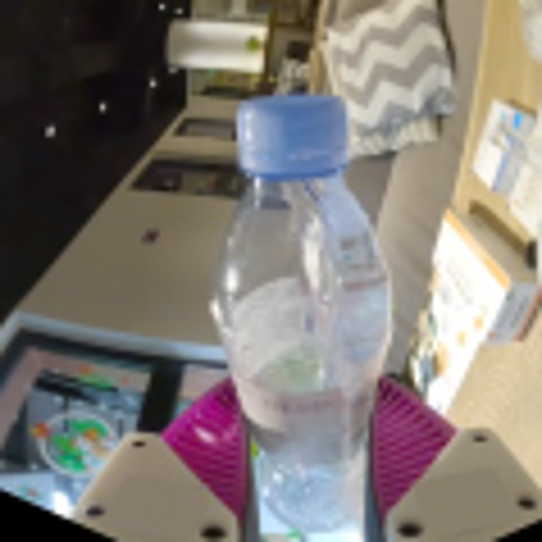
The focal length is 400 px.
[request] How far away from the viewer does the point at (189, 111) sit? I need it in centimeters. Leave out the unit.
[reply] 595
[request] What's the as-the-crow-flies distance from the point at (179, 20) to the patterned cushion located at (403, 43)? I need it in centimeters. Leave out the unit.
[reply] 448
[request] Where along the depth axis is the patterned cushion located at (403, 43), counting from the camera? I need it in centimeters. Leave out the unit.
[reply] 93
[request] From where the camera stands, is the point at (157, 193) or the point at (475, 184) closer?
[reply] point at (475, 184)
